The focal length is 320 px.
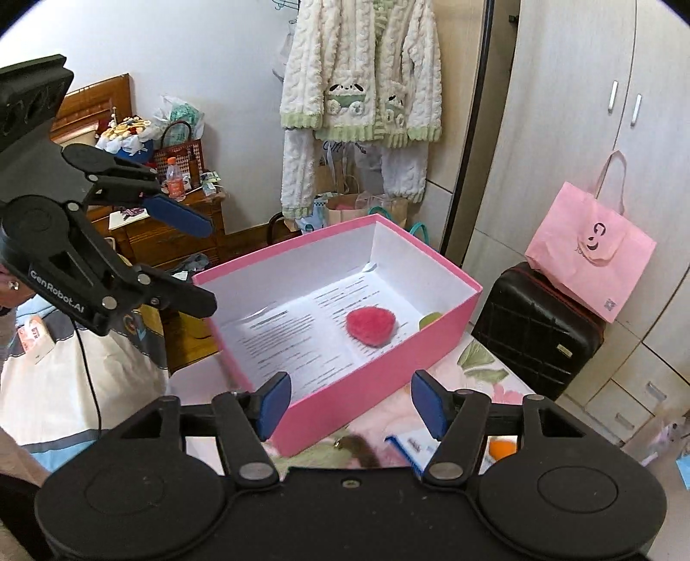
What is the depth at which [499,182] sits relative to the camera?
0.883m

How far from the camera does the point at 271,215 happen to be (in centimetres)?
169.6

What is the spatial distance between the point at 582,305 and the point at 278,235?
59.49 inches

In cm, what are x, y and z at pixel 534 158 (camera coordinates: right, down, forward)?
(53.7, -43.3, 75.6)

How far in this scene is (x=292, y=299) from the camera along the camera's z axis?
18.56 inches

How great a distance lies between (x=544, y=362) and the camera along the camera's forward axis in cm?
76.0

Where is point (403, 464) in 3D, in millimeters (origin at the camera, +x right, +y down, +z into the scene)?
(58, 171, 315)

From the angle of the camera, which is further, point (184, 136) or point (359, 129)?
point (184, 136)

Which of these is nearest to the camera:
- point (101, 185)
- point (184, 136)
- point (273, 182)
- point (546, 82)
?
point (101, 185)

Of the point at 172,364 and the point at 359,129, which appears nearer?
the point at 359,129

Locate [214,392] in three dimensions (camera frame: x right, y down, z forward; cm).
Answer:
(-16.5, 10.5, 35.9)

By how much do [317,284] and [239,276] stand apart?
0.138m

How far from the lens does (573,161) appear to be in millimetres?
664

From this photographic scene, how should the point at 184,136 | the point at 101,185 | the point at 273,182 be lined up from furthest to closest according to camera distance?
the point at 273,182, the point at 184,136, the point at 101,185

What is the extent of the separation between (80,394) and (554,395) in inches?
48.62

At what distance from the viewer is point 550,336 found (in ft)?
2.374

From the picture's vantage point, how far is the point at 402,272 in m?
0.476

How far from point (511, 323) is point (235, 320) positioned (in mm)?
721

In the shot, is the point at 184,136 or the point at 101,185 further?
the point at 184,136

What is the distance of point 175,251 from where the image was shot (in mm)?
1102

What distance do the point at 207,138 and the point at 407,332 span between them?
1327 millimetres

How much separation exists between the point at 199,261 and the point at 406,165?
873mm

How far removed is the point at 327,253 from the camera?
1.507 feet
